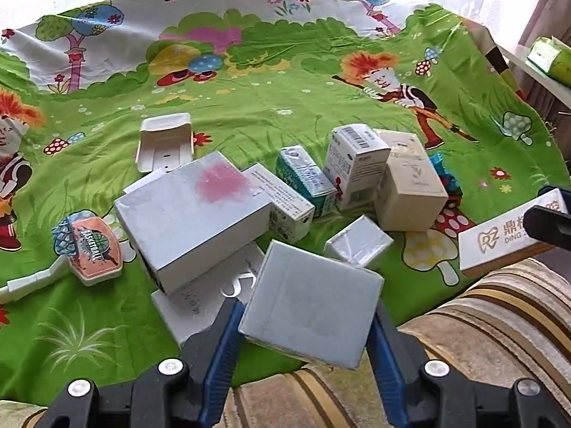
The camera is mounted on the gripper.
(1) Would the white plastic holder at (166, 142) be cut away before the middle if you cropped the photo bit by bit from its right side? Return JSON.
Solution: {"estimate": "no"}
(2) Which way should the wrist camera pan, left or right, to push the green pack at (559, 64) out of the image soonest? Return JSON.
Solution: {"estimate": "left"}
